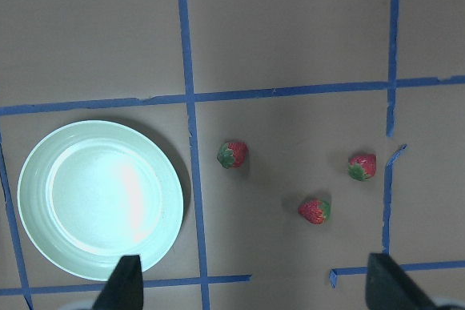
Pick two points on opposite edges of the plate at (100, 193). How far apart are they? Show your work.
Actual size ≈ 19.5 cm
Opposite edges: (20, 218), (177, 180)
Size in the image = √((177 - 20)² + (218 - 180)²) = 162 px
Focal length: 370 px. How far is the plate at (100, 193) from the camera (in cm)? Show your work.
Depth = focal length × actual size / size in the image = 370 × 19.5 / 162 = 44.5 cm
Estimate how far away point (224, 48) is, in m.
0.431
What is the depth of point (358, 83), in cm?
44.0
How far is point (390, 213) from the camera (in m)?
0.478
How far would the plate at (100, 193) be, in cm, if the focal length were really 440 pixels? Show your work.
Depth = focal length × actual size / size in the image = 440 × 19.5 / 162 = 53.0 cm
